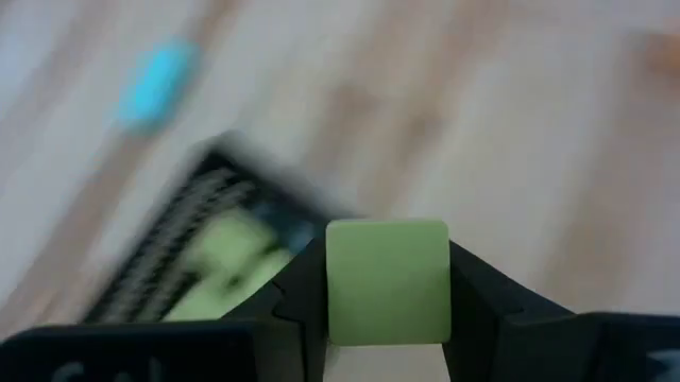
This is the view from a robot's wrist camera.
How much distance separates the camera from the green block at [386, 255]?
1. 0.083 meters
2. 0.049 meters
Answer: 1
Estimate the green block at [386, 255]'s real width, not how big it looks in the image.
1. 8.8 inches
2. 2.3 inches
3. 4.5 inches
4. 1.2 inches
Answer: 4
